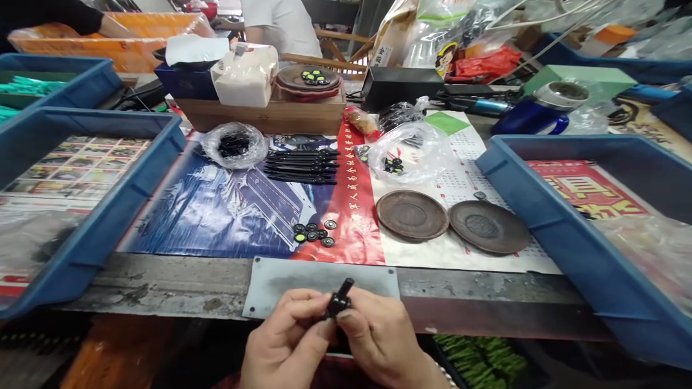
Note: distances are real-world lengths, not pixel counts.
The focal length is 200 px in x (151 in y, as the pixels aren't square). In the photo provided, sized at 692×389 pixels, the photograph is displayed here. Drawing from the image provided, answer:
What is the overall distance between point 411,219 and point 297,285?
22.9 cm

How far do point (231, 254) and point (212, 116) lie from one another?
15.52 inches

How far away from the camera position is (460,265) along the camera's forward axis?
1.109ft

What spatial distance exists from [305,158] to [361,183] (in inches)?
5.03

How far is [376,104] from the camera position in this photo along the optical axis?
56.1cm

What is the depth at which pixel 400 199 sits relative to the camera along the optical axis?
0.39 metres

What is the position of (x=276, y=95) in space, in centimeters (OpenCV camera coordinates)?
(-14.3, -26.9, 39.8)

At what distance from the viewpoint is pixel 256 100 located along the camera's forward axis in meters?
0.34

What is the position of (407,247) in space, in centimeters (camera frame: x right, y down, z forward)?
(9.2, 10.9, 33.8)

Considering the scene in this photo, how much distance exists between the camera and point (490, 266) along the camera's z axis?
0.35m

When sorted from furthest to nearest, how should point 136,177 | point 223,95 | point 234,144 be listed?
point 234,144
point 223,95
point 136,177

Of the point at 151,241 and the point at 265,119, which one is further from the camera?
the point at 265,119

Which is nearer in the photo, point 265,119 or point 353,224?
point 353,224

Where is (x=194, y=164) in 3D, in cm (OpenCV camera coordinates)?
(-31.0, -8.3, 36.4)

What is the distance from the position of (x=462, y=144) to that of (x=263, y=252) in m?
0.54

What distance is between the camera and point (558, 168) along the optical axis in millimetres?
536

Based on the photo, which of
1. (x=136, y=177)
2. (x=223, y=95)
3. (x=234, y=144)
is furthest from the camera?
(x=234, y=144)

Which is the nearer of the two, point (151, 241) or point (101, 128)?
point (151, 241)

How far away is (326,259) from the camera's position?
0.29 meters

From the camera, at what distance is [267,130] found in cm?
45.4

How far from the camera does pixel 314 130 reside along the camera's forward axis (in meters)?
0.47

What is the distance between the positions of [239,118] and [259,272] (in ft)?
1.34

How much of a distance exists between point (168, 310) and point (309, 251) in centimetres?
20.7
